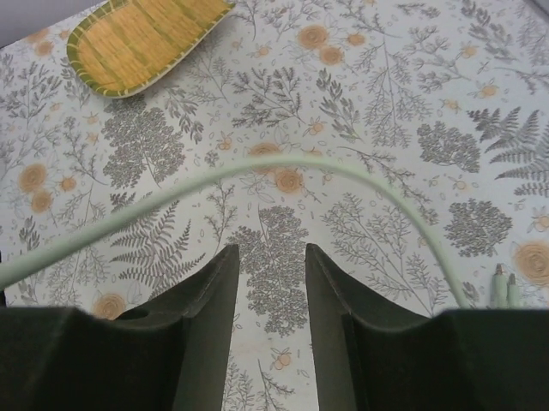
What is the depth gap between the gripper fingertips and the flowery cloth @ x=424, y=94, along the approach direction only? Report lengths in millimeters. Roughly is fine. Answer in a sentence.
In the pointing direction, the distance still to close between the jaws and the flowery cloth is 267 millimeters.
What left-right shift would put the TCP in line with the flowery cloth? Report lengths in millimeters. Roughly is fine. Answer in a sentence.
Seen from the wrist camera, the flowery cloth is offset from the fingertips by 171 millimeters to the right.
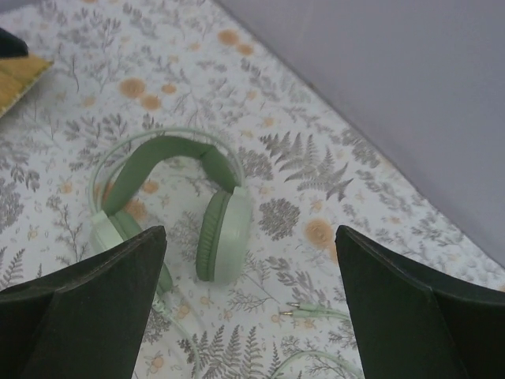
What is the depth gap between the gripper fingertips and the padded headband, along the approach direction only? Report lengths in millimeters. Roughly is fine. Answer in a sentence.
In the pointing direction, the distance still to close between the jaws and the padded headband is 237 millimeters.
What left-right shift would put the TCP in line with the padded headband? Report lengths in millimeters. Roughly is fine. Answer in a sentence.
Seen from the wrist camera, the padded headband is offset from the fingertips by 123 millimeters to the left.
